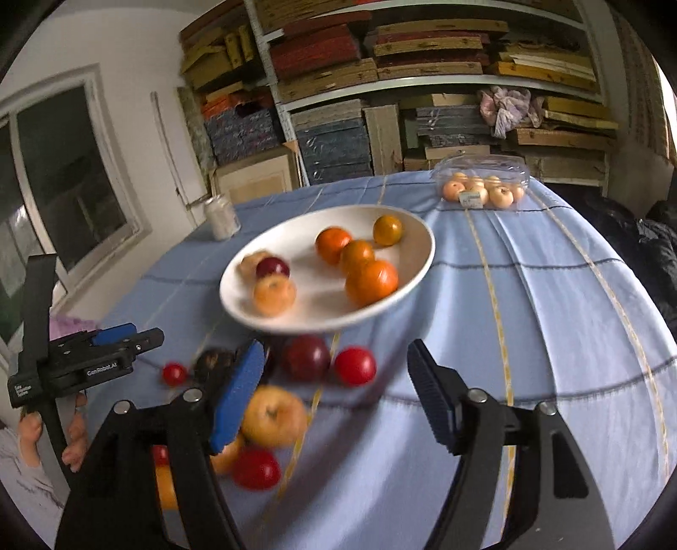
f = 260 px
With scissors working up from the picture's bottom, which of the dark red fruit at pixel (306, 359) or the orange fruit at pixel (386, 228) do they reach first?
The dark red fruit.
Suppose you list the objects from nearest to farthest relative to the camera. Is the dark red fruit at pixel (306, 359) listed later than the orange fruit at pixel (386, 228)?
No.
